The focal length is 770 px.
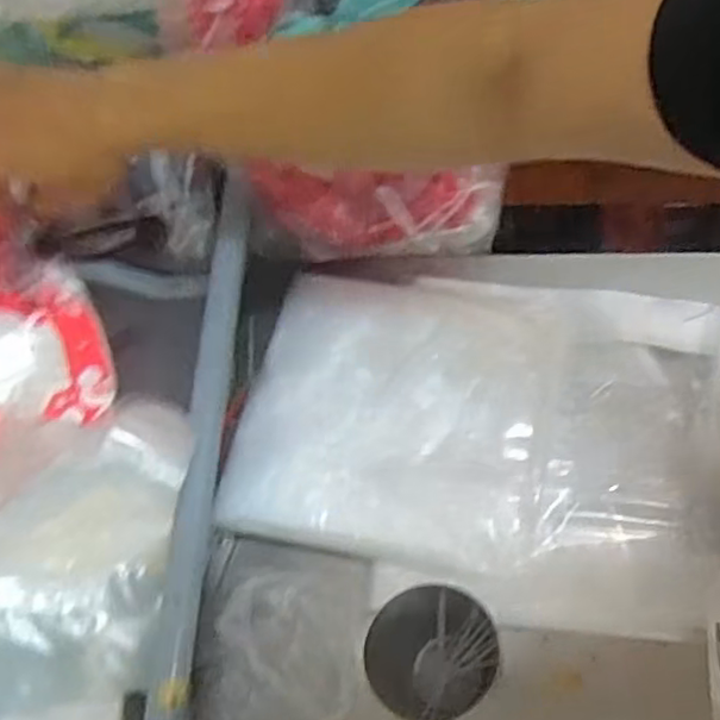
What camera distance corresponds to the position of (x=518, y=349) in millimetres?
576

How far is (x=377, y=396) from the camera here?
57.4 centimetres

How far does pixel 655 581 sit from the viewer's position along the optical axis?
18.90 inches

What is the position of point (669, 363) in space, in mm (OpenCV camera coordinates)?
(232, 3, 548)

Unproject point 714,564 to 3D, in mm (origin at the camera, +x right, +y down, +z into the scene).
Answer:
(237, 136, 473)

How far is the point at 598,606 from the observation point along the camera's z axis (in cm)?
48.3

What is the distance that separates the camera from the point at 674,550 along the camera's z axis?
1.595ft

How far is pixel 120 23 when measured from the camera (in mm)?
610

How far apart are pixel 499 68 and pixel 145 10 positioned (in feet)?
1.072

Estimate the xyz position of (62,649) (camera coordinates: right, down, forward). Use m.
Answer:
(-0.165, 0.167, 0.459)

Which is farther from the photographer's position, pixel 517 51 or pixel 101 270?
pixel 101 270

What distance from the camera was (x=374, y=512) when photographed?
1.701ft

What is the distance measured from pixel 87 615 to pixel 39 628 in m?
0.025

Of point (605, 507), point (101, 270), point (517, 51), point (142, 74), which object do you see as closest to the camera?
point (517, 51)

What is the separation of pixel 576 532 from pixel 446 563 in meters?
0.092

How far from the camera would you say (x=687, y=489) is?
0.505 metres

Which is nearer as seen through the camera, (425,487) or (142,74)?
(142,74)

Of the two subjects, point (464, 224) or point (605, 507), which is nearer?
point (605, 507)

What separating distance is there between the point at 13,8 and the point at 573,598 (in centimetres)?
55.5

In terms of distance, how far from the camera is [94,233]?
640 mm

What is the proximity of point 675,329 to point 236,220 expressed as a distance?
13.03 inches

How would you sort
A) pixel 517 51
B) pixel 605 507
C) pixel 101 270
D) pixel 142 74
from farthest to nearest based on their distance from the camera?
1. pixel 101 270
2. pixel 605 507
3. pixel 142 74
4. pixel 517 51

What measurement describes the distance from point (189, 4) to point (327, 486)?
0.316 meters
